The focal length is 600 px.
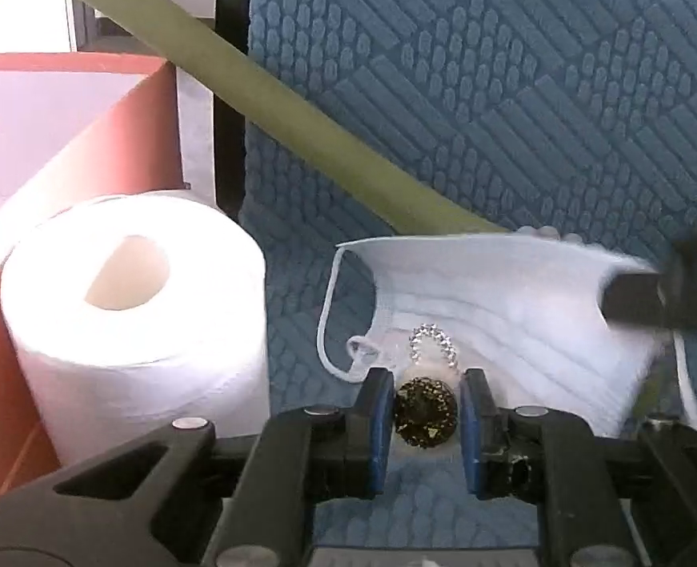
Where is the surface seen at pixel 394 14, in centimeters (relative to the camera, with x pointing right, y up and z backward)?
(2.2, 14.3, -30.0)

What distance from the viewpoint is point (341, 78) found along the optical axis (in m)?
0.32

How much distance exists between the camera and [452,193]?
1.153 feet

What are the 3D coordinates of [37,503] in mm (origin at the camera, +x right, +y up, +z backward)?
(-43, -30, -71)

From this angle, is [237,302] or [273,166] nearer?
[237,302]

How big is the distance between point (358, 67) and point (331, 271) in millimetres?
116

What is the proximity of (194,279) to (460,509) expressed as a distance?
145 mm

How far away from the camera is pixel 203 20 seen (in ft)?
1.10

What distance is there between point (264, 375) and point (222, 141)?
20.0cm

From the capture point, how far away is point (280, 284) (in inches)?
13.74

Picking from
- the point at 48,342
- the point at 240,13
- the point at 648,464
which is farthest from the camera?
the point at 240,13

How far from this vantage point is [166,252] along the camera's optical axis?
205 millimetres

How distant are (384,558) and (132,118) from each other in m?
0.27

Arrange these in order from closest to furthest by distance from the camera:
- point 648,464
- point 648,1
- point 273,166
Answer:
point 648,464 → point 648,1 → point 273,166

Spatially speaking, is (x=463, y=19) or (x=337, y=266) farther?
(x=337, y=266)

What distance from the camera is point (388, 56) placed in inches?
12.35

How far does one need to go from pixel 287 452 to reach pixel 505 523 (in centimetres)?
18.0

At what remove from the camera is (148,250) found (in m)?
0.21

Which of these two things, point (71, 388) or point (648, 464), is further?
point (71, 388)

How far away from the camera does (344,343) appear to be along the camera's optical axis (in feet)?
1.03

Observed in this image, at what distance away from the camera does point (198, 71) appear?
1.013 feet

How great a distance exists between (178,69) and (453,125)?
161 millimetres

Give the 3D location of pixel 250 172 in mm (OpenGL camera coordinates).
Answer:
(-60, 67, -364)
